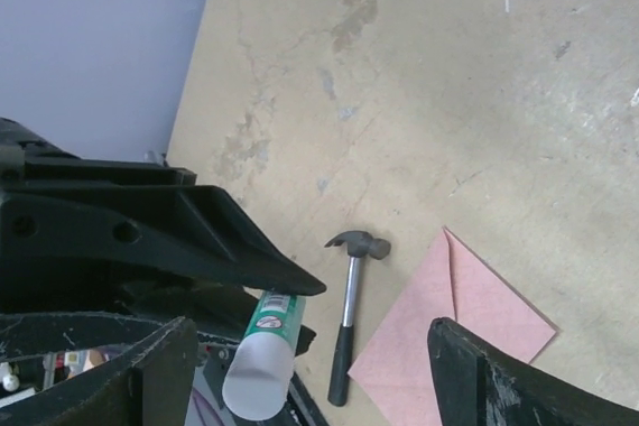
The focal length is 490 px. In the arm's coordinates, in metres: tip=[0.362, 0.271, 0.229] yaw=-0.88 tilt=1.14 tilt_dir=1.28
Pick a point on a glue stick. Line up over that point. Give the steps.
Glue stick: pixel (258, 377)
Spot straight below the gripper: (593, 328)
Error right in the picture ≈ -0.019 m
Error up in the picture ≈ -0.007 m
Picture right, in the arm's axes = (cos(yaw), sin(yaw)) = (cos(-0.88), sin(-0.88)) = (0.637, -0.771)
Picture up, in the arm's axes = (-sin(yaw), cos(yaw)) = (0.771, 0.637)
Move = error right × picture right + error up × picture up = -0.019 × (0.637, -0.771) + (-0.007) × (0.771, 0.637) = (-0.017, 0.010) m
Target = tip + move = (0.362, 0.271) + (-0.017, 0.010) = (0.345, 0.281) m
Length of the move = √((-0.017)² + 0.010²) = 0.01972 m
Lined up before moving (within 0.02 m)? 0.01972 < 0.02, so yes
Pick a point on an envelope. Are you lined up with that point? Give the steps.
Envelope: pixel (456, 289)
Spot straight below the gripper: (593, 328)
Error right in the picture ≈ -0.092 m
Error up in the picture ≈ 0.024 m
Picture right, in the arm's axes = (cos(yaw), sin(yaw)) = (cos(-0.88), sin(-0.88)) = (0.637, -0.771)
Picture up, in the arm's axes = (-sin(yaw), cos(yaw)) = (0.771, 0.637)
Move = error right × picture right + error up × picture up = -0.092 × (0.637, -0.771) + 0.024 × (0.771, 0.637) = (-0.040, 0.086) m
Target = tip + move = (0.362, 0.271) + (-0.040, 0.086) = (0.322, 0.357) m
Length of the move = √((-0.040)² + 0.086²) = 0.095 m
Lined up (within 0.02 m)? 0.095 ≥ 0.02, so no
